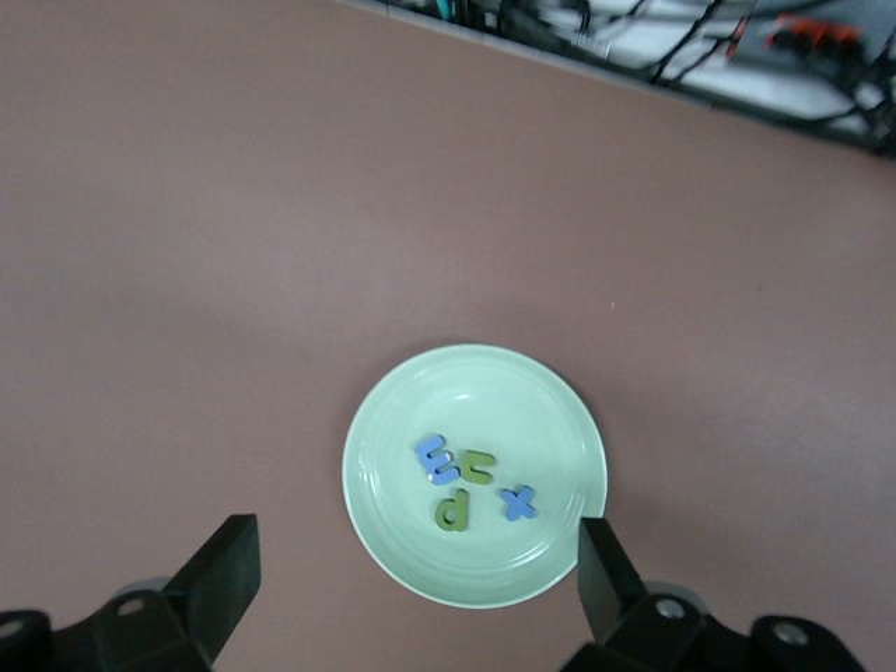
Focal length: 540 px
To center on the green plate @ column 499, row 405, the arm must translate right.
